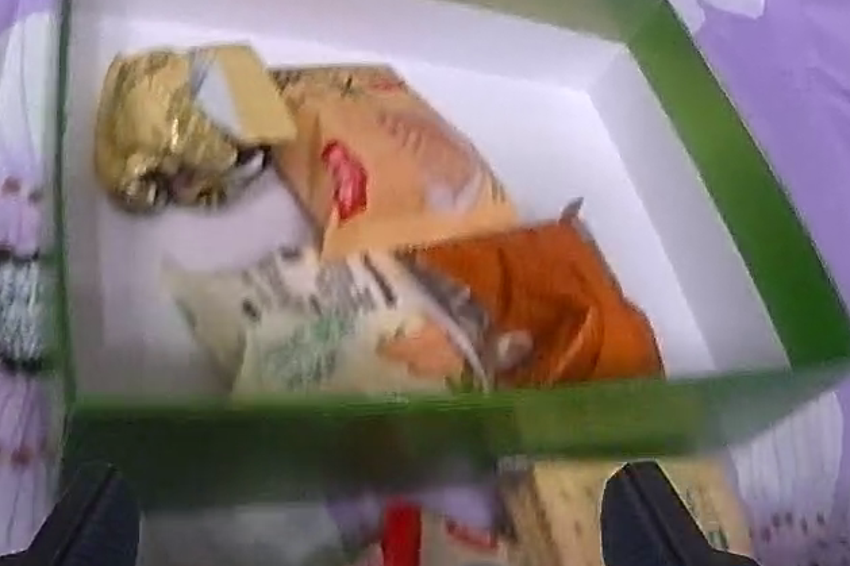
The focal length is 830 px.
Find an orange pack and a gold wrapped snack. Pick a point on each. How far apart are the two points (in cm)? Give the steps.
Orange pack: at (547, 299), depth ≈ 25.0 cm
Gold wrapped snack: at (169, 130), depth ≈ 23.0 cm
Gap in the image plane ≈ 12.1 cm
Depth gap = 25.0 - 23.0 = 2.0 cm
Straight-line distance = √(gap in the image plane² + depth gap²) = √(12.1² + 2.0²) = 12.3 cm
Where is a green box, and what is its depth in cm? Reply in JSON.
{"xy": [737, 157], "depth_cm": 32.7}
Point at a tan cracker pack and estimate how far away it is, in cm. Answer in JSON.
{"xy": [385, 157], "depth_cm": 26.5}
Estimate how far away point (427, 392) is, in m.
0.237
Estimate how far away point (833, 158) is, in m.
0.499
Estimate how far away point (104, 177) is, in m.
0.246
